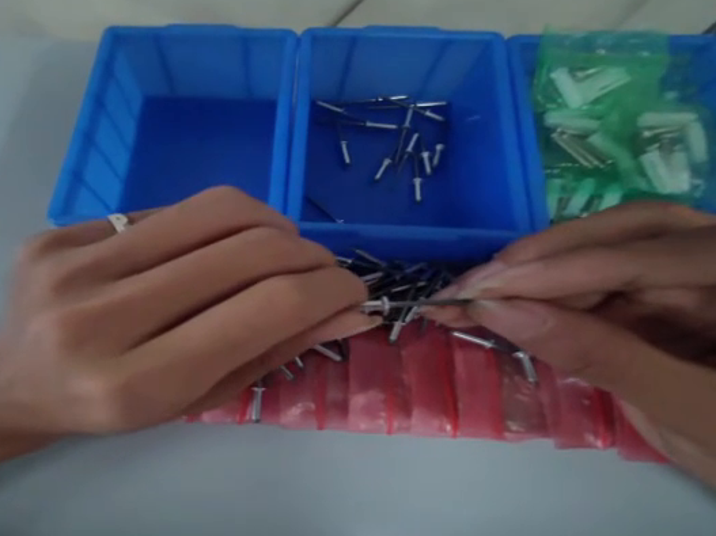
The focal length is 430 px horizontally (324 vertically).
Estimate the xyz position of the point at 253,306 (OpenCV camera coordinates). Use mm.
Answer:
(-24, 12, 95)

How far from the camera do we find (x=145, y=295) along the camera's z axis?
0.09 meters

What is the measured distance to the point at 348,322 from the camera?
113 millimetres

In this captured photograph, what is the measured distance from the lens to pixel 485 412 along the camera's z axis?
19.0 cm

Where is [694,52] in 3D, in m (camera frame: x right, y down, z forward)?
(0.153, -0.134, 0.259)

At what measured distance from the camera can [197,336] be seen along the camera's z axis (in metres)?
0.09

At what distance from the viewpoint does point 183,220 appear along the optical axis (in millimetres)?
101

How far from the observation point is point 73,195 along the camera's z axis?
0.535ft

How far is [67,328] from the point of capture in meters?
0.08

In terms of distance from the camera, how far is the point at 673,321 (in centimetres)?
15.5

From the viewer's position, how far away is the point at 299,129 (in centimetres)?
19.4

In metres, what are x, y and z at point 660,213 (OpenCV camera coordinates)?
(0.072, -0.017, 0.130)

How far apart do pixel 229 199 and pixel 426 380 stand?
0.14 metres
